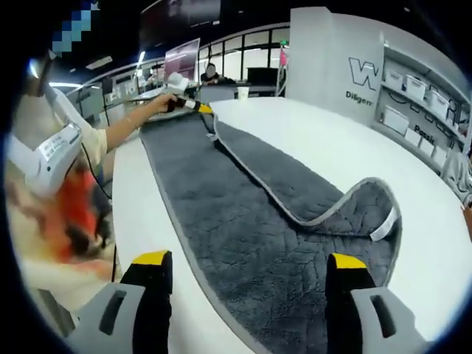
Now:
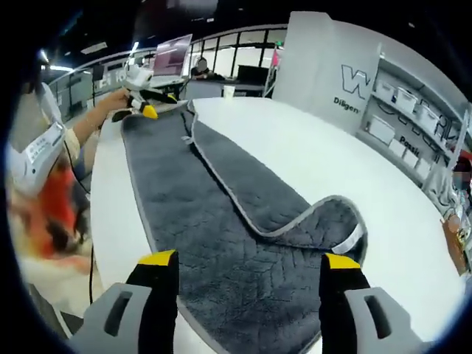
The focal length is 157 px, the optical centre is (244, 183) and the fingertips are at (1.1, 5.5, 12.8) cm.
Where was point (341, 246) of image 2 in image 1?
[378, 232]
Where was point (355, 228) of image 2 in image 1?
[390, 212]
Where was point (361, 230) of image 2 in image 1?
[396, 214]
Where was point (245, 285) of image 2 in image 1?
[289, 278]
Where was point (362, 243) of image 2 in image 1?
[396, 227]
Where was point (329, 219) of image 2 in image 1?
[365, 203]
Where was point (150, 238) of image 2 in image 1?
[181, 236]
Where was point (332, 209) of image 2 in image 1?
[368, 192]
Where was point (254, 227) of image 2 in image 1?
[293, 217]
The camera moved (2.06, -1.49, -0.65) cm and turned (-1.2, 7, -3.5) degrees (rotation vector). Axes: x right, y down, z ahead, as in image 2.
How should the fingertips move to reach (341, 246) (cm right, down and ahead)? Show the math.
In image 1: (378, 232)
Lens distortion: too large to triangulate
Depth by eye ≈ 16.4 cm
Right of the camera ≈ 12.7 cm
Down from the camera ≈ 8.2 cm
Offset = (right, down, depth) − fingertips = (12.7, 8.2, 16.4) − (1.1, 5.5, 12.8) = (11.6, 2.7, 3.6) cm
Between the fingers? no
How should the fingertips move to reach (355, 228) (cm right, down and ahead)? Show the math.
In image 1: (390, 212)
Lens distortion: too large to triangulate
Depth by eye ≈ 15.9 cm
Right of the camera ≈ 14.2 cm
Down from the camera ≈ 5.8 cm
Offset = (right, down, depth) − fingertips = (14.2, 5.8, 15.9) − (1.1, 5.5, 12.8) = (13.1, 0.3, 3.1) cm
Between the fingers? no
